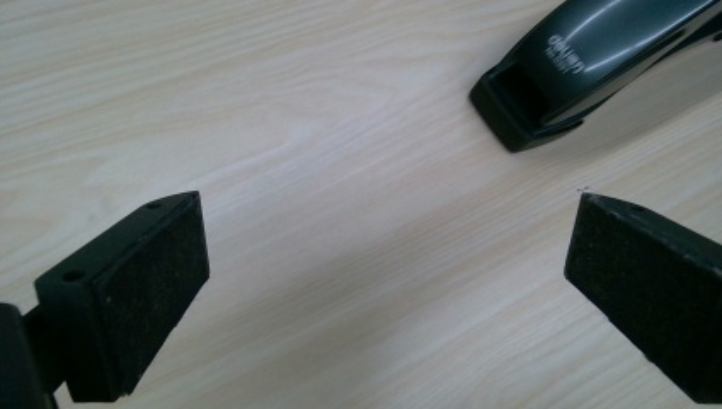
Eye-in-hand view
From the lens, pixel column 450, row 283 is about 0.18 metres away.
Between pixel column 653, row 137 and pixel column 555, row 360, the more distant from the lens is pixel column 653, row 137.
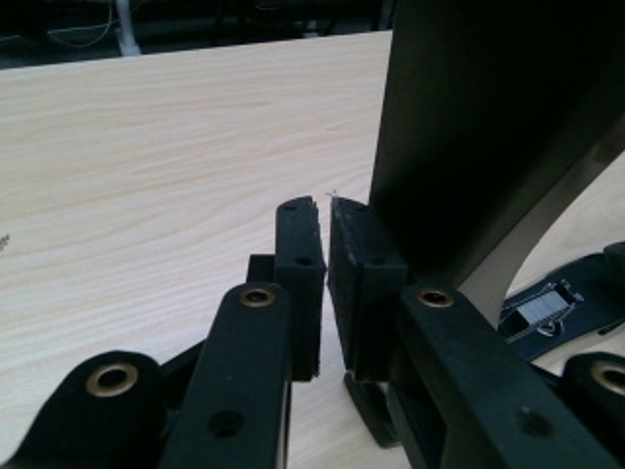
From the lens, pixel column 586, row 235 is about 0.36 metres away.
Between pixel column 0, row 288 and pixel column 622, row 317, the more distant from the lens is pixel column 622, row 317.
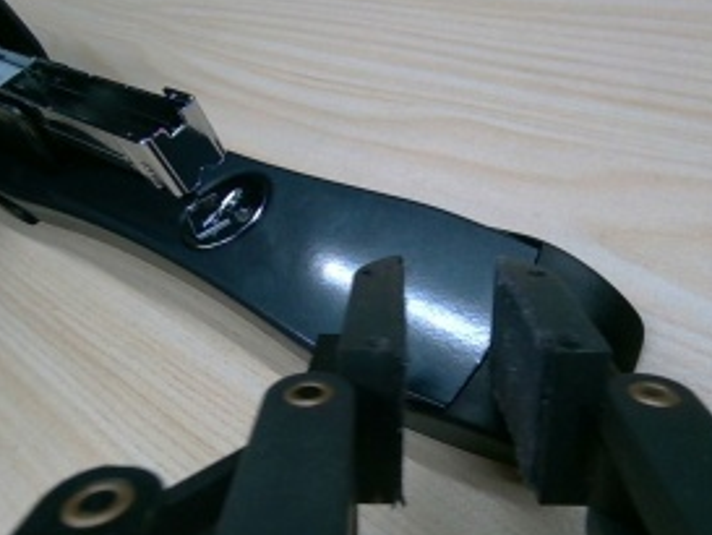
From the lens, pixel column 95, row 267 is about 0.18 metres away.
Between pixel column 564, row 317 and pixel column 134, row 319, the more distant from the lens is pixel column 134, row 319.
